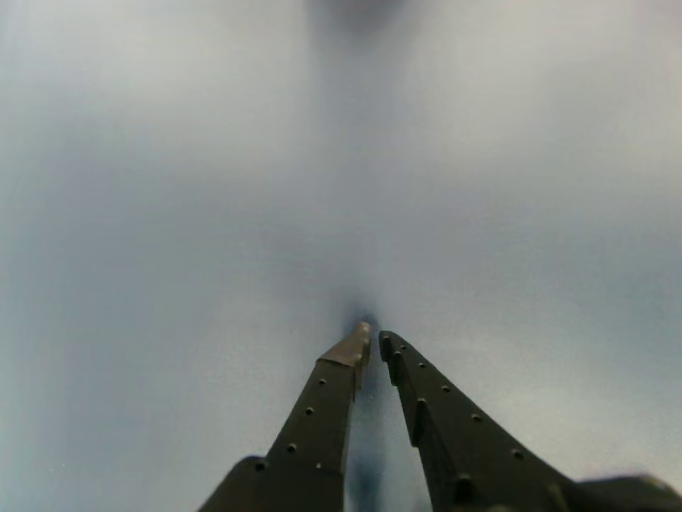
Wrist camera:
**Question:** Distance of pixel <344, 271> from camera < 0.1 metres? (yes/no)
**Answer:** no

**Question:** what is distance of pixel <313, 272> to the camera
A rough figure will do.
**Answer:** 0.13 metres from the camera.

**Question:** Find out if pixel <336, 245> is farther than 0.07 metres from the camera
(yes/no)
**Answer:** yes

